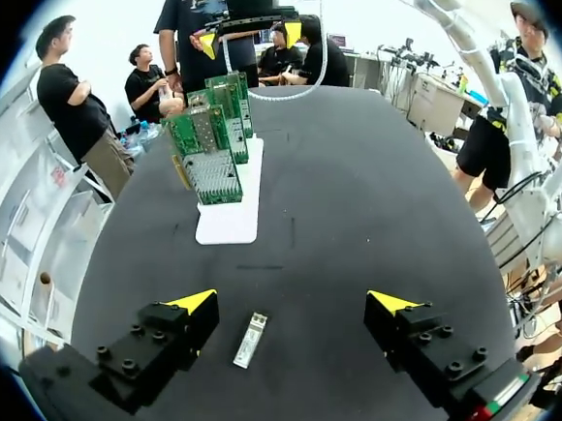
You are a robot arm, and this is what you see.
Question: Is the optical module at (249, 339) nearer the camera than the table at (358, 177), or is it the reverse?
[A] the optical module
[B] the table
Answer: [A] the optical module

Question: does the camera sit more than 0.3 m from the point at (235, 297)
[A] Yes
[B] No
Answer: [B] No

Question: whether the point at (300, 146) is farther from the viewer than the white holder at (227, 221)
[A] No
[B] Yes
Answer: [B] Yes

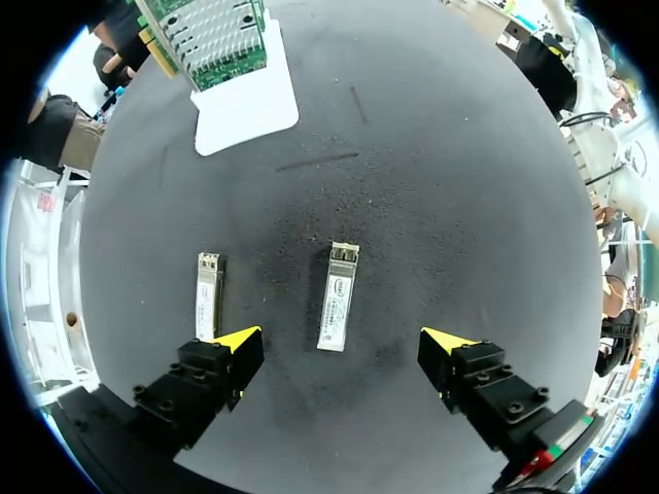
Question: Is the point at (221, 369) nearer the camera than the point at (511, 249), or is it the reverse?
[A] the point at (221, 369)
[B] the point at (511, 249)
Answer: [A] the point at (221, 369)

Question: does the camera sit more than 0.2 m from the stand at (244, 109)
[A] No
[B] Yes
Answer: [A] No

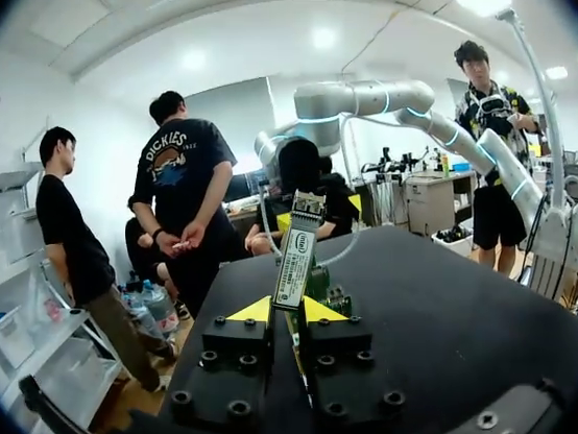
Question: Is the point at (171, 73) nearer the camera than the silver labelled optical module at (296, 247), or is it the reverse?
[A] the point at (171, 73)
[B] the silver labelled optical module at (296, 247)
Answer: [B] the silver labelled optical module at (296, 247)

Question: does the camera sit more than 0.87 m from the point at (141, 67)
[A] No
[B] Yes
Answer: [B] Yes

